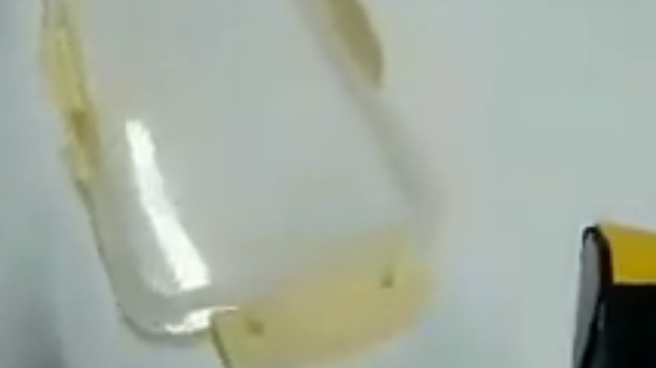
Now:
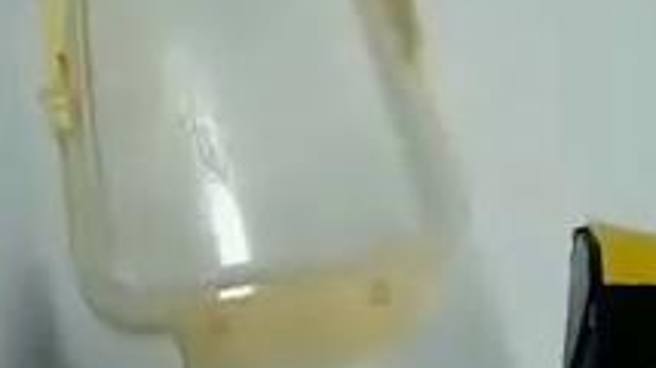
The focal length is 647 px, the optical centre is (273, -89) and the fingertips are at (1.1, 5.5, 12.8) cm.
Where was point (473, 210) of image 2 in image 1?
[454, 203]
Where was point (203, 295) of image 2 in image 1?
[228, 301]
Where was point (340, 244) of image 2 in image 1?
[339, 243]
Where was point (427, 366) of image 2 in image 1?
[435, 341]
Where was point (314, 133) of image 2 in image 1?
[301, 154]
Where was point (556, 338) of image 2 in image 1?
[563, 325]
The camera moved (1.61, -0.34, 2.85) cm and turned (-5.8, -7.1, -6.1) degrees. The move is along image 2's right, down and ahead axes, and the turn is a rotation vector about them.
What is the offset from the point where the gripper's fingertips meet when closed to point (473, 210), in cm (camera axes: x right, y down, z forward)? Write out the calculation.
In image 1: (454, 203)
Lens distortion: significant, but it mostly cancels in the depth
Corrected for the turn = (454, 203) rotated by (5.8, 7.1, 6.1) degrees = (505, 159)
Disparity in y = 159 − 210 = -51 px
Pixels from centre = 159 − (-89) = 248 px
Depth = (focal length × move down − pixels from centre × move ahead) / disparity = (647 × (-0.34) − 248 × 2.85) / (-51) = (-219.98 − 706.8) / (-51) = -926.78 / (-51) = 18.2 cm
Right of the camera ≈ 6.3 cm
Down from the camera ≈ 9.4 cm
Offset = (right, down, depth) − fingertips = (6.3, 9.4, 18.2) − (1.1, 5.5, 12.8) = (5.2, 3.9, 5.4) cm
Between the fingers? no
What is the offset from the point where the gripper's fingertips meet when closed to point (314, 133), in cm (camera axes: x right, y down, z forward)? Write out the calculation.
In image 1: (301, 154)
Lens distortion: small
Corrected for the turn = (301, 154) rotated by (5.8, 7.1, 6.1) degrees = (358, 90)
Disparity in x = 358 − 314 = 44 px
Pixels from centre = 358 − 273 = 85 px
Depth = (focal length × move right − pixels from centre × move ahead) / disparity = (647 × 1.61 − 85 × 2.85) / 44 = (1041.67 − 242.25) / 44 = 799.42 / 44 = 18.2 cm
Right of the camera ≈ 1.2 cm
Down from the camera ≈ 6.5 cm
Offset = (right, down, depth) − fingertips = (1.2, 6.5, 18.2) − (1.1, 5.5, 12.8) = (0.1, 1.0, 5.4) cm
Between the fingers? no
